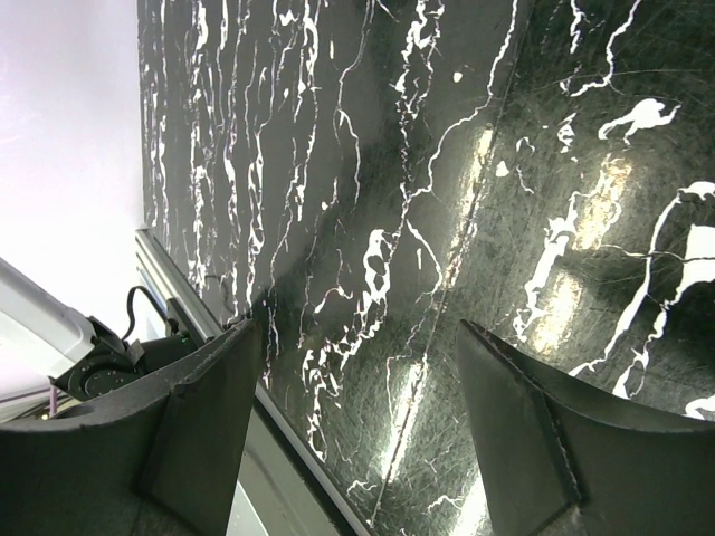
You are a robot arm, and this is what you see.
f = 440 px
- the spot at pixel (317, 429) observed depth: 0.34 m.
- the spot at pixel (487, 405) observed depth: 0.11 m.
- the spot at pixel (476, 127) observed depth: 0.19 m.
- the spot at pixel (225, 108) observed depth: 0.40 m.
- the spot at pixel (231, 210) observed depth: 0.41 m.
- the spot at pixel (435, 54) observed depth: 0.20 m.
